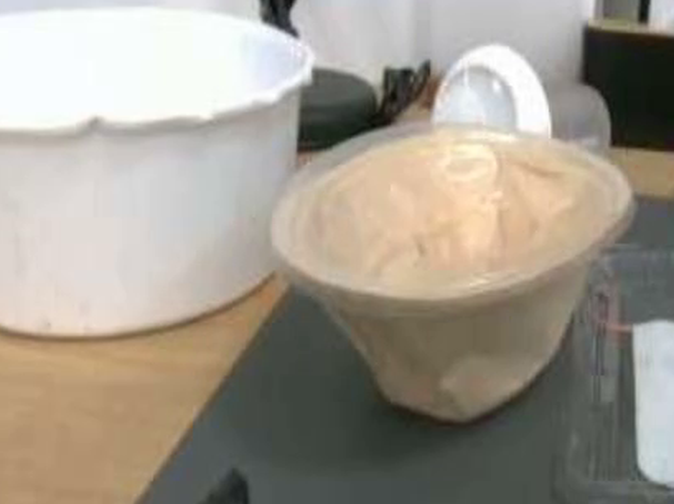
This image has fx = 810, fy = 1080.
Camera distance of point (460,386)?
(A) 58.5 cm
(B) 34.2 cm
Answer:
B
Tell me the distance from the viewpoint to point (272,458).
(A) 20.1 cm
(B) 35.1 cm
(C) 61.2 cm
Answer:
B
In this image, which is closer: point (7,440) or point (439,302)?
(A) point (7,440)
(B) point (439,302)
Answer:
B
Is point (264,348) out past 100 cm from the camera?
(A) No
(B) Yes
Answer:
A
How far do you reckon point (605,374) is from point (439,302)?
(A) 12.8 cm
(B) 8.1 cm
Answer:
A
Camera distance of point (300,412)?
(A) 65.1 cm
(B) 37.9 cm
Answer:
B
